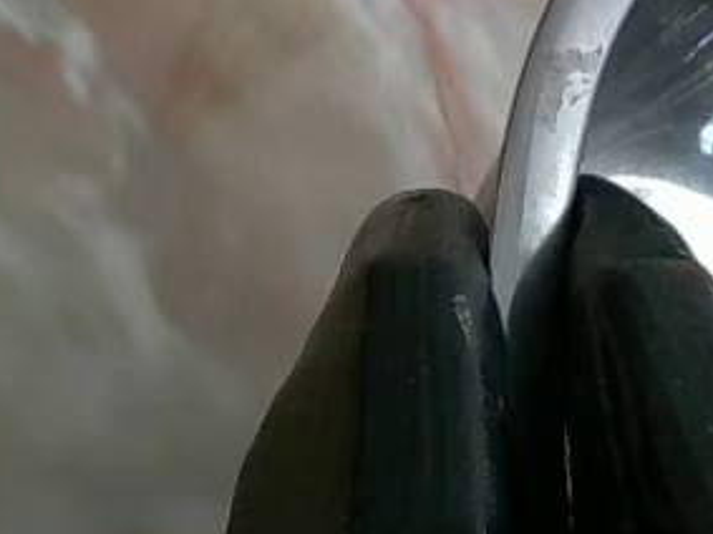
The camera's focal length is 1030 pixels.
Estimate the extra distance from the camera to point (190, 11) compared with point (626, 308). [mm] No need to be exact.
183 millimetres.

checking depth order, point (550, 285) or point (197, 107) nearer the camera?
Point (550, 285).

How far does the camera sit from point (228, 235)? [mm] No need to be exact.
213 millimetres.

What's the camera's distance to point (233, 175)? [mm] No need to be exact.
226 millimetres.

Let me know the depth of point (36, 200). [mm] No need to be exact.
184 millimetres.

